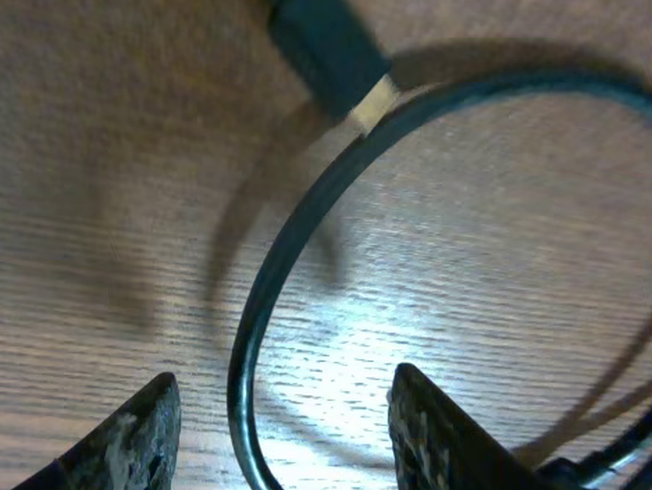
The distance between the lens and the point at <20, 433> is 10.4 centimetres.
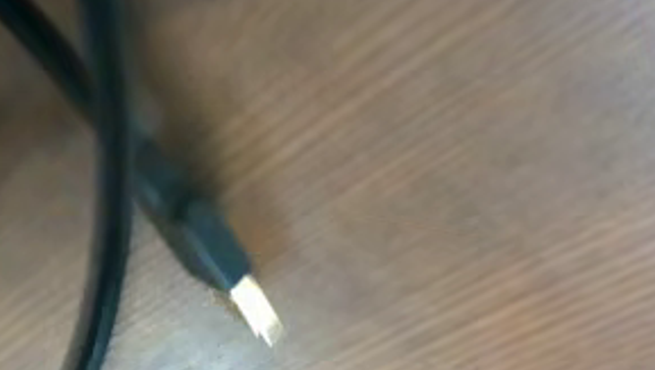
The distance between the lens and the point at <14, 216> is 14.0 centimetres.
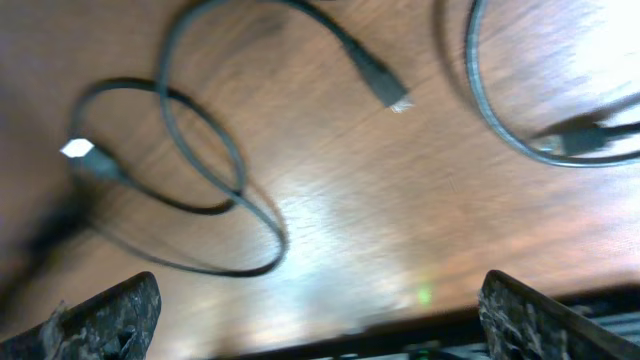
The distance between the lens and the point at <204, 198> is 30.1 centimetres.
